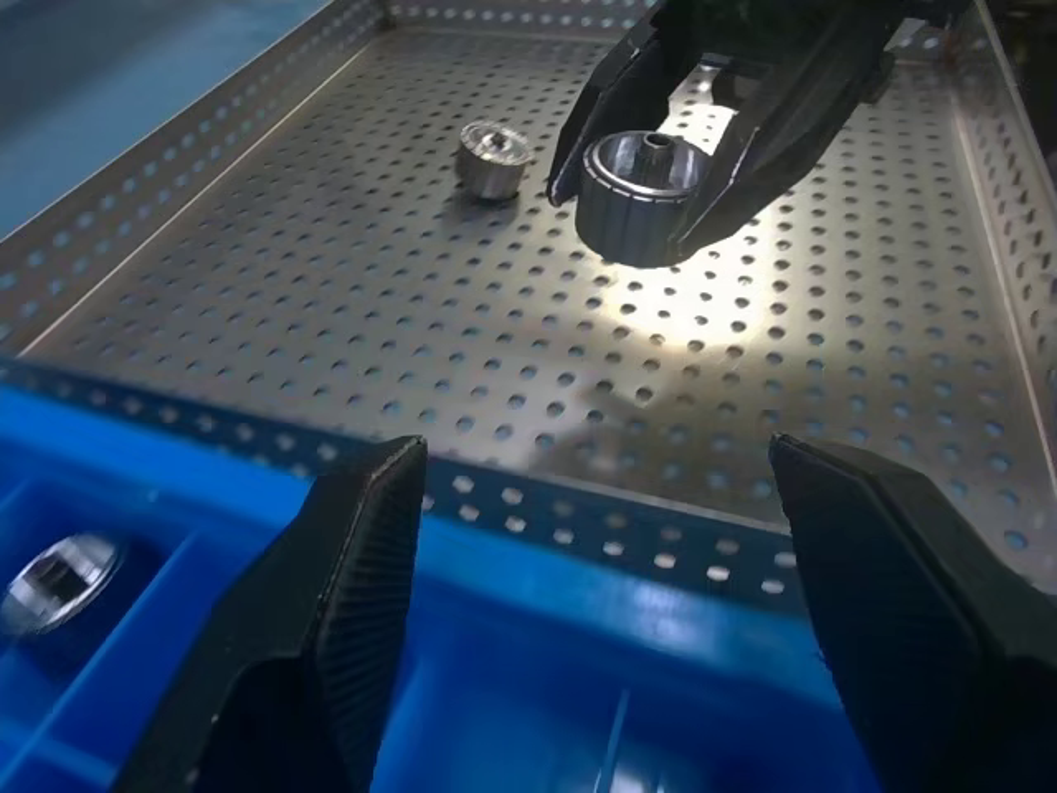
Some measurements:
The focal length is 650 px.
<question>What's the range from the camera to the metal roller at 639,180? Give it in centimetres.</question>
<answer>16.9 cm.</answer>
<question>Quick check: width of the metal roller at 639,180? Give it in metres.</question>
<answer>0.027 m.</answer>
